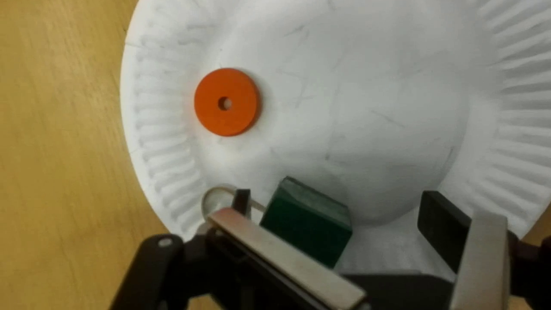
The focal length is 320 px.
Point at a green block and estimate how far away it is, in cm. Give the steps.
Pixel: (305, 226)
Edge pixels: (270, 199), (347, 242)
Apparent size = sqrt((347 - 270)^2 + (242 - 199)^2) = 88 px
Real size: about 4.1 cm
Depth = focal length * real size / apparent size = 320 * 4.1 / 88 = 14.9 cm
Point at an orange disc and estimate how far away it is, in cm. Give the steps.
Pixel: (239, 96)
Edge pixels: (193, 102), (261, 102)
Apparent size = 261 - 193 = 68 px
Real size: about 4.0 cm
Depth = focal length * real size / apparent size = 320 * 4.0 / 68 = 18.8 cm
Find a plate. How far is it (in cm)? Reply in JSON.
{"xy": [387, 86], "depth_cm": 17.2}
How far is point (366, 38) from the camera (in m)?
0.171
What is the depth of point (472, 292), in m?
0.076
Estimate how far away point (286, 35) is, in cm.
17.6
